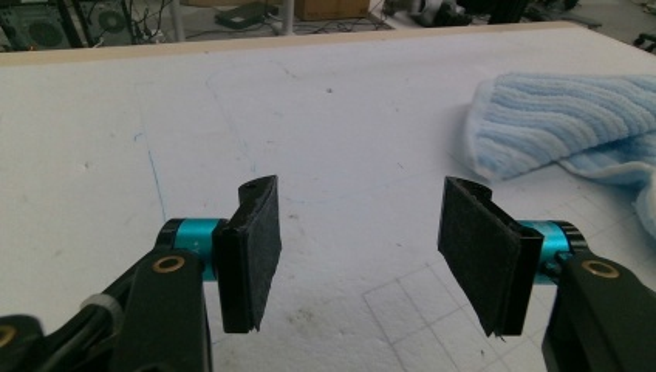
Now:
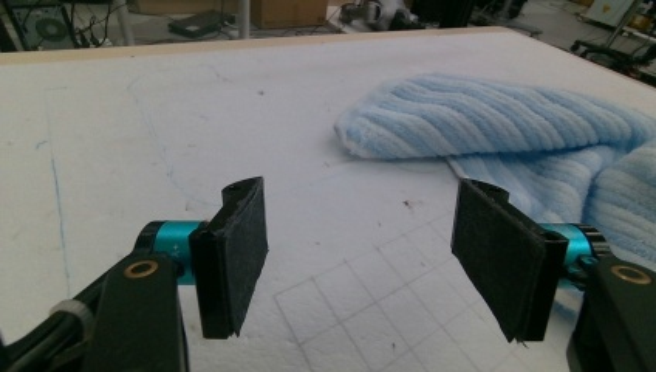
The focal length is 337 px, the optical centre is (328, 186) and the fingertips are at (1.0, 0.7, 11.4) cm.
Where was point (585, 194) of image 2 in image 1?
out of view
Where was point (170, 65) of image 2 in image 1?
[242, 61]
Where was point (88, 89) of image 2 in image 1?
[171, 84]
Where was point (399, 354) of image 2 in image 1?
[489, 361]
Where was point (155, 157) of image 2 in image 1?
[238, 152]
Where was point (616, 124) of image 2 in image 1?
out of view
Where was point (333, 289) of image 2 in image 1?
[418, 291]
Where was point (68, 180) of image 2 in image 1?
[165, 172]
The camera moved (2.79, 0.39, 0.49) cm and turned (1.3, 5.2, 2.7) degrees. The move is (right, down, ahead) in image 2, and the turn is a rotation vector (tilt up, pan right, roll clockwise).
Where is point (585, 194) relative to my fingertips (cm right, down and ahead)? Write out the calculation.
Match in image 1: out of view, so can't triangulate
Depth ≈ 20.2 cm
Right of the camera ≈ 15.6 cm
Down from the camera ≈ 0.5 cm
From the fingertips = (right, down, depth) − fingertips = (15.6, 0.5, 20.2) − (1.0, 0.7, 11.4) = (14.6, -0.2, 8.8) cm
If I closed now, would that point be between the fingertips? no
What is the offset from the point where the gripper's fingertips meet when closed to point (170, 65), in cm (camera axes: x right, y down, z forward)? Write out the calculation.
Match in image 1: (242, 61)
Lens distortion: small
Corrected for the turn = (242, 61) rotated by (-1.3, -5.2, -2.7) degrees = (204, 71)
Shift in x = 204 − 170 = 34 px
Pixels from centre = 204 − 328 = -124 px
Depth = (focal length × move right − pixels from centre × move ahead) / shift = (337 × 2.79 − (-124) × 0.49) / 34 = (940.23 − (-60.76)) / 34 = 1000.99 / 34 = 29.4 cm
Right of the camera = (x − centre x) × depth / focal length = (170 − 328) × 29.4 / 337 = -13.8 cm
Down from the camera = (y − centre y) × depth / focal length = (65 − 186) × 29.4 / 337 = -10.6 cm
From the fingertips = (right, down, depth) − fingertips = (-13.8, -10.6, 29.4) − (1.0, 0.7, 11.4) = (-14.8, -11.3, 18.0) cm
If I closed now, would that point be between the fingertips? no
